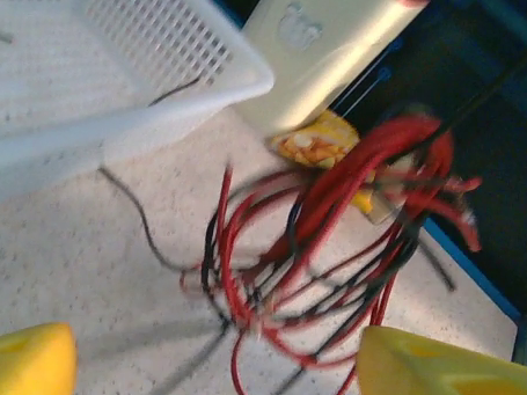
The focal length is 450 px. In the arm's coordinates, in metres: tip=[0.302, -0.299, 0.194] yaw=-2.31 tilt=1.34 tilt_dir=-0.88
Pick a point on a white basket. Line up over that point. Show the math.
White basket: pixel (109, 23)
Spot straight below the gripper: below the picture
Error right in the picture ~ -0.046 m
Error up in the picture ~ 0.405 m
Picture right, in the arm's axes = (cos(yaw), sin(yaw)) = (cos(-2.31), sin(-2.31)) = (-0.674, -0.739)
Picture up, in the arm's axes = (-sin(yaw), cos(yaw)) = (0.739, -0.674)
Move = error right * picture right + error up * picture up = -0.046 * (-0.674, -0.739) + 0.405 * (0.739, -0.674) = (0.330, -0.239) m
New position = tip + move = (0.302, -0.299) + (0.330, -0.239) = (0.632, -0.538) m
Length of the move = sqrt(0.330**2 + (-0.239)**2) = 0.407 m
Lined up before the move (within 0.02 m)? 0.407 >= 0.02, so no
